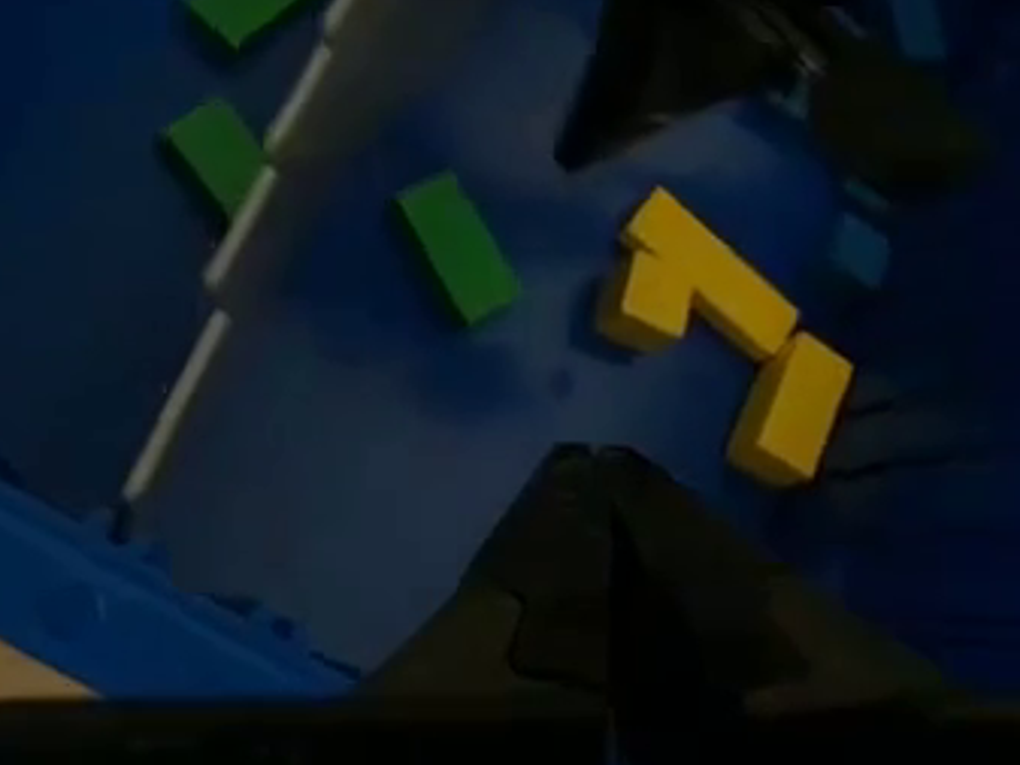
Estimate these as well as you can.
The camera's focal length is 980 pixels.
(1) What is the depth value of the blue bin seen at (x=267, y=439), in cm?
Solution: 36.5
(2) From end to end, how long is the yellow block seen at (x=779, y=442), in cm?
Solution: 6.6
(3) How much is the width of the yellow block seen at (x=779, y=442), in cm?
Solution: 3.6
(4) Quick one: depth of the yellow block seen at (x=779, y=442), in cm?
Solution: 41.5
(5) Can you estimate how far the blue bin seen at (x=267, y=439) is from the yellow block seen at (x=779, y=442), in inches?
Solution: 8.3
